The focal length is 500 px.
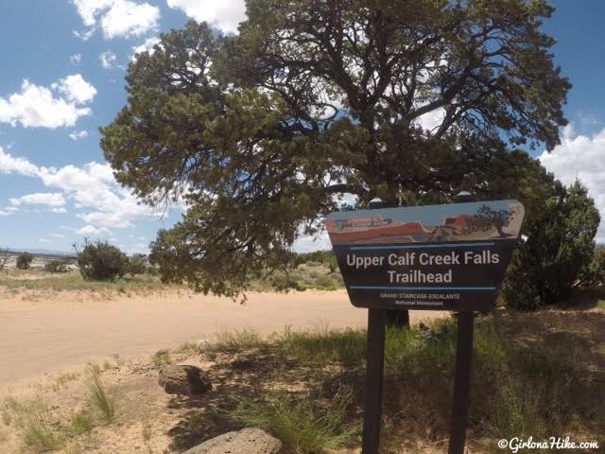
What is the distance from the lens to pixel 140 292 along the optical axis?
1051 inches

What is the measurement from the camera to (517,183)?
8.81 meters

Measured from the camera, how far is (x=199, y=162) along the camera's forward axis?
8.64m

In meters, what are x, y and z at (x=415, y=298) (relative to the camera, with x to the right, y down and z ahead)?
(0.96, 0.61, 4.21)

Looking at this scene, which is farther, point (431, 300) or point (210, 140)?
point (210, 140)

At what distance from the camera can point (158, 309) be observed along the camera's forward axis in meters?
22.9

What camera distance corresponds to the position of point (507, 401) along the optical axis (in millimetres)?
5328

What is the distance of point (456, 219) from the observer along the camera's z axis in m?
4.10

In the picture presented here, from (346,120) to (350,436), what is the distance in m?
4.69

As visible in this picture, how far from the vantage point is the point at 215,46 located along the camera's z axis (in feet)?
34.0

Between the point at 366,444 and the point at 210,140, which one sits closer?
the point at 366,444

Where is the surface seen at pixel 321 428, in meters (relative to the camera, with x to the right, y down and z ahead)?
(0.22, 2.27, 5.58)

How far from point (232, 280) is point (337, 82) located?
4.72m

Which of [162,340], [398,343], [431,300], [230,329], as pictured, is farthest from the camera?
[230,329]

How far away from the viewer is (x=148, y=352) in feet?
41.6

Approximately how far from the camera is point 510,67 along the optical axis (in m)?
10.4

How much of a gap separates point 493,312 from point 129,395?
1058 centimetres

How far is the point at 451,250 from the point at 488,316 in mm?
10492

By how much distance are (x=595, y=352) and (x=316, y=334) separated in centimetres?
637

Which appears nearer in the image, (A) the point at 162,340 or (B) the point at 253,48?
(B) the point at 253,48

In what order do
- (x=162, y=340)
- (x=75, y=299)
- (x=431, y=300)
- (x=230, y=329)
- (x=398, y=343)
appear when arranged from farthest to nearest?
(x=75, y=299), (x=230, y=329), (x=162, y=340), (x=398, y=343), (x=431, y=300)

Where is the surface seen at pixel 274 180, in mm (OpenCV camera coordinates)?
(-452, -758, 8039)

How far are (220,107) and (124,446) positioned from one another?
550 centimetres
